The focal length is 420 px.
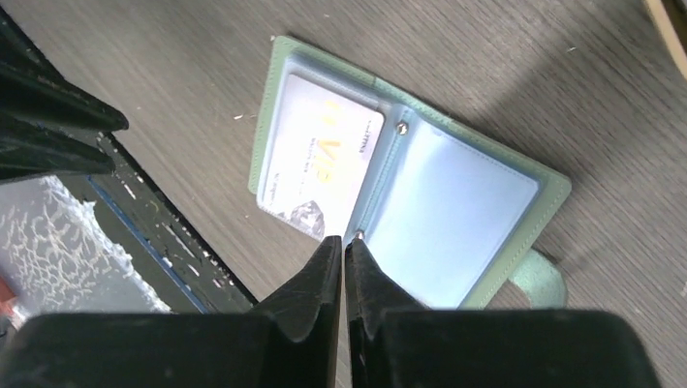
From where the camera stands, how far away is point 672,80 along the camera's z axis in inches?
5.74

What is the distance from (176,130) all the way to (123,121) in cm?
10.0

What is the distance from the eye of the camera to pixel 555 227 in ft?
0.616

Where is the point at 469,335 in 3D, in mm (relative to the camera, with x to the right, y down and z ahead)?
(10, 11, 32)

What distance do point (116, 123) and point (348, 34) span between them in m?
0.116

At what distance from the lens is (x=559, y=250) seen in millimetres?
191

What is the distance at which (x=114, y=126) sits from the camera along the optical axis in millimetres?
195

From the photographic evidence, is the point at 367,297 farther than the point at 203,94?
No

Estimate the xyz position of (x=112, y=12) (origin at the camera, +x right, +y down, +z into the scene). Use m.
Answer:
(-0.155, -0.123, 0.282)

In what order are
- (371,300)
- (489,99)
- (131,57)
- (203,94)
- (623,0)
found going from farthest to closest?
(131,57)
(203,94)
(489,99)
(623,0)
(371,300)

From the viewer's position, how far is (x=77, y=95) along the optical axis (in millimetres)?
180

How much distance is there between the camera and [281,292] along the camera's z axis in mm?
94

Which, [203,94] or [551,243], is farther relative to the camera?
[203,94]

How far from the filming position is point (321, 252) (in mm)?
125

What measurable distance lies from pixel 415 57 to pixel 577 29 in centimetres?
6.5

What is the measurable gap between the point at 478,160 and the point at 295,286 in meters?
0.118

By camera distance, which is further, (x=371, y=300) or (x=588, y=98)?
(x=588, y=98)

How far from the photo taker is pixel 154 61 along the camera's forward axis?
0.280m

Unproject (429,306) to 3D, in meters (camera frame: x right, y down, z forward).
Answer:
(0.048, 0.062, 0.229)

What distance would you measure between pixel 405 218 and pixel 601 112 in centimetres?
9.8

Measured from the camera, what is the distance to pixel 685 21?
11.6 cm

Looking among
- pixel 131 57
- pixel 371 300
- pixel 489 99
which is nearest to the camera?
pixel 371 300

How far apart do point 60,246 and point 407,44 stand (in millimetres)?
466
